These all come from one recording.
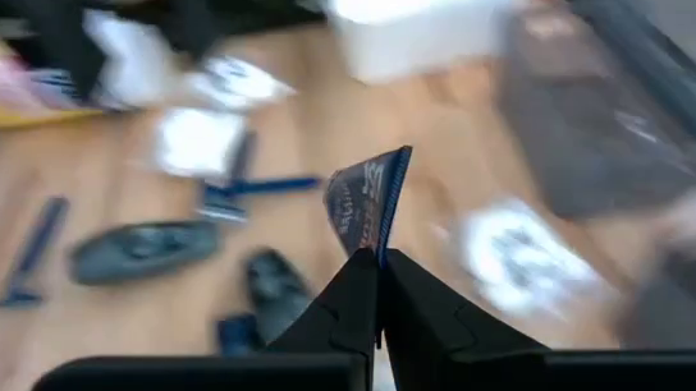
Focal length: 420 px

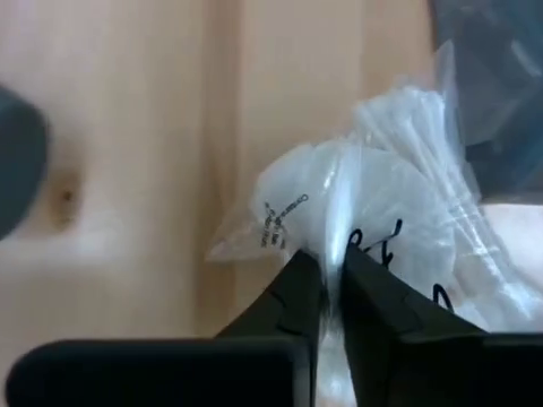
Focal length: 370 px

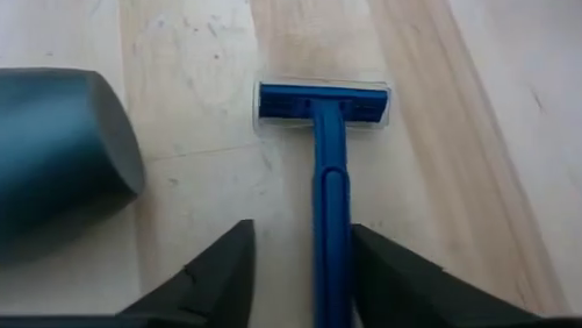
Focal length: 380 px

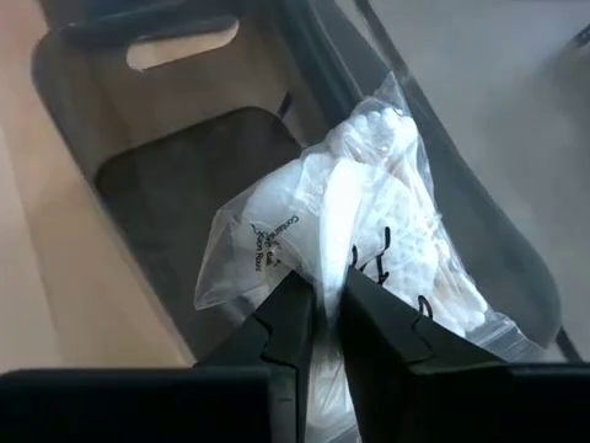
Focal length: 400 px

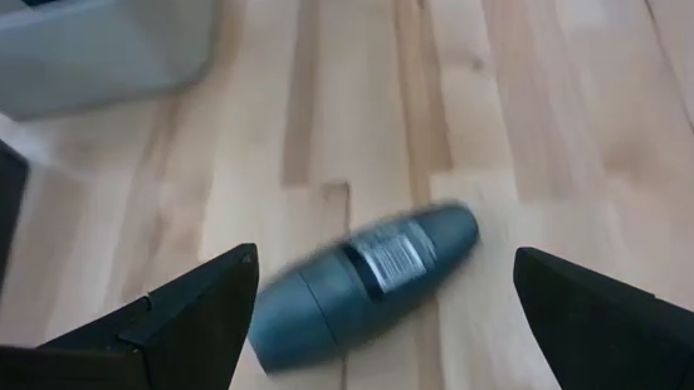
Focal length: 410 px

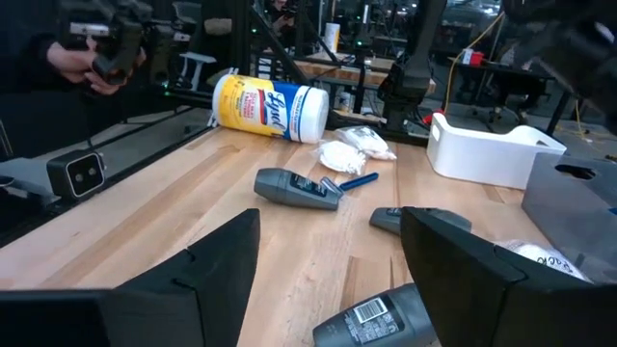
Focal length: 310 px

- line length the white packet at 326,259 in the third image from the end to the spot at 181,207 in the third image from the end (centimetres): 14.0
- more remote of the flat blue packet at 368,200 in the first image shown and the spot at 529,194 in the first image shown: spot at 529,194 in the first image shown
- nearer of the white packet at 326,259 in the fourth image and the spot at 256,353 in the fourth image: spot at 256,353 in the fourth image
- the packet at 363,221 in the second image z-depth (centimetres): 10.6
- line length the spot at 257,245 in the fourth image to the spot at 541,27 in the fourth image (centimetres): 275.2
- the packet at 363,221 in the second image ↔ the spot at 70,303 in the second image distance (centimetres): 8.3
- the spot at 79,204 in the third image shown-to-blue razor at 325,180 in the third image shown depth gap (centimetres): 2.7
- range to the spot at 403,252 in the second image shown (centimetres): 10.9
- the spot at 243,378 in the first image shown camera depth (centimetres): 3.3
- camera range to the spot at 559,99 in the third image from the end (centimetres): 199.1
